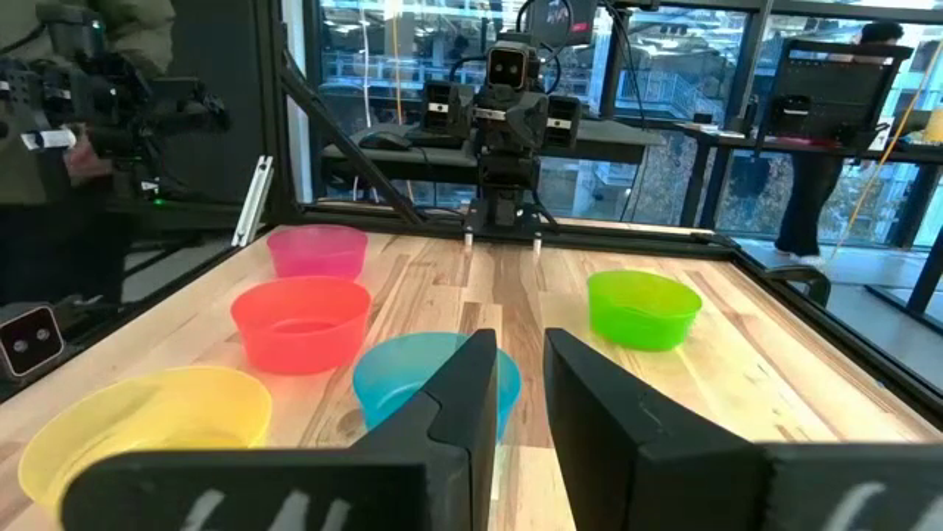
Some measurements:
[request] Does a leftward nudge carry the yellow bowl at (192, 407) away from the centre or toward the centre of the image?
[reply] away from the centre
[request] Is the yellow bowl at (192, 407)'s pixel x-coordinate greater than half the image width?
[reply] no
